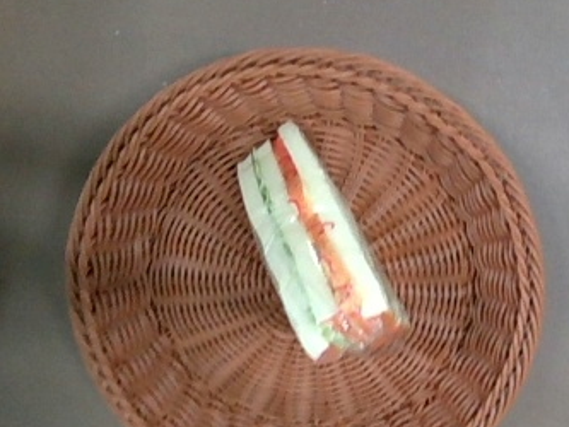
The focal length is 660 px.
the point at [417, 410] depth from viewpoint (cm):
43.9
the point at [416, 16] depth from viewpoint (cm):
42.7
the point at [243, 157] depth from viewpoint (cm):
44.0
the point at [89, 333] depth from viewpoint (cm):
42.9
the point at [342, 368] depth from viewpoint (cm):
44.9
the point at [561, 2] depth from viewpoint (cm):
41.2
